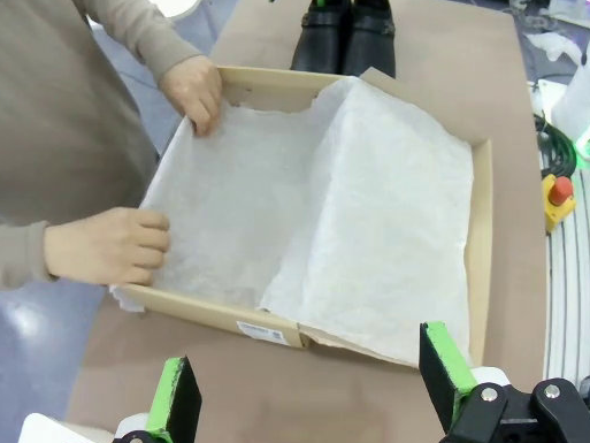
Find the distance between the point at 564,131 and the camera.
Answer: about 28.7 in
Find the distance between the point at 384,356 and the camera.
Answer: about 15.6 in
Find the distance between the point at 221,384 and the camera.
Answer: about 19.1 in
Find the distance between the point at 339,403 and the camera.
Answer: about 18.2 in
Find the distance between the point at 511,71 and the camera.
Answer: about 26.6 in
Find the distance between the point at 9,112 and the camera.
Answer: about 16.3 in
